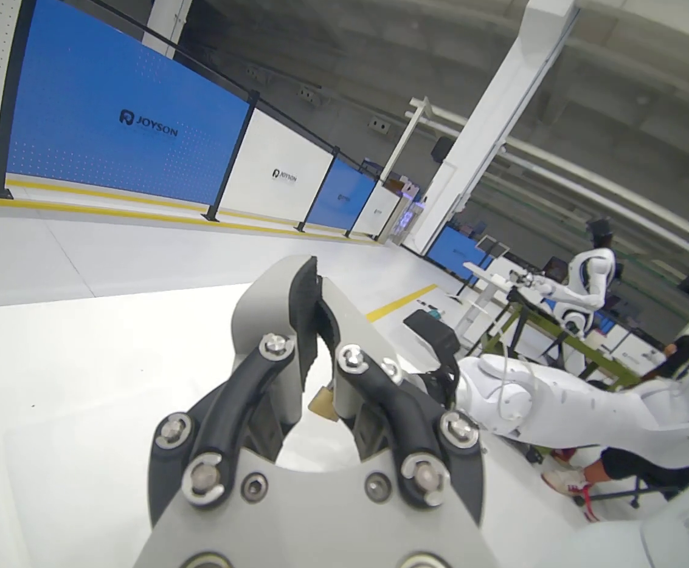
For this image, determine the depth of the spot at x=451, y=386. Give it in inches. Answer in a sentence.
Measured from the camera, the spot at x=451, y=386 is 15.0 in away.
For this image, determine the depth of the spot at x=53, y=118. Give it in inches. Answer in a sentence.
Measured from the camera, the spot at x=53, y=118 is 53.9 in away.
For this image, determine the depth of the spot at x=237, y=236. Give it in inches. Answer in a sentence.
Measured from the camera, the spot at x=237, y=236 is 98.8 in away.
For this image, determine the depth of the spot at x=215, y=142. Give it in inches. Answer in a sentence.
Measured from the camera, the spot at x=215, y=142 is 87.8 in away.
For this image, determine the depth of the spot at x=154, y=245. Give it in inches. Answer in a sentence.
Measured from the camera, the spot at x=154, y=245 is 68.1 in away.
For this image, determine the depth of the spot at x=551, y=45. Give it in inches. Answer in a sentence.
Measured from the camera, the spot at x=551, y=45 is 183.8 in away.
